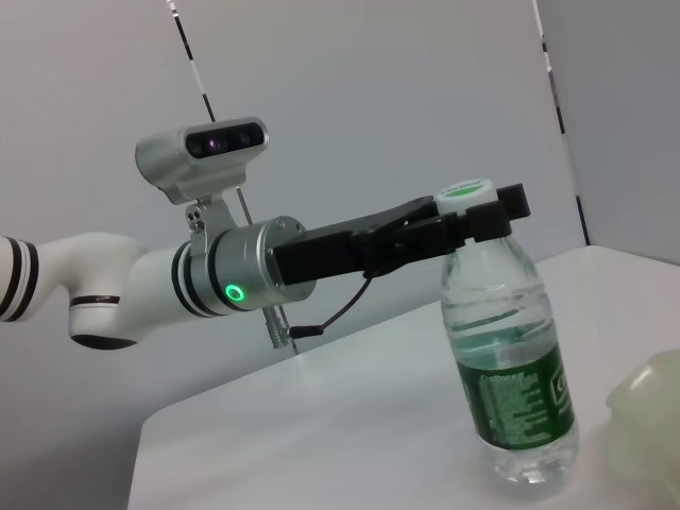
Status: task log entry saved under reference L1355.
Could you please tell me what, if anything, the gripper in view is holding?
The black gripper is holding a clear plastic bottle by its cap.
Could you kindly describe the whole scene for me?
A white robot arm with a camera mounted on it reaches in from the left, and its black gripper grasps the top of a clear bottle with a green label. The bottle is above or on a plain white surface, with grey walls or panels behind it. A pale, rounded object is partly visible at the right edge.
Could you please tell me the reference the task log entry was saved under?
It was saved under L1355.
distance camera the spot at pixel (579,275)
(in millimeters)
751 mm
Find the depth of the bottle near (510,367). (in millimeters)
384 mm
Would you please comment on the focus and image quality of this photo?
The photo is a little soft and grainy, but the main objects are still easy to make out.
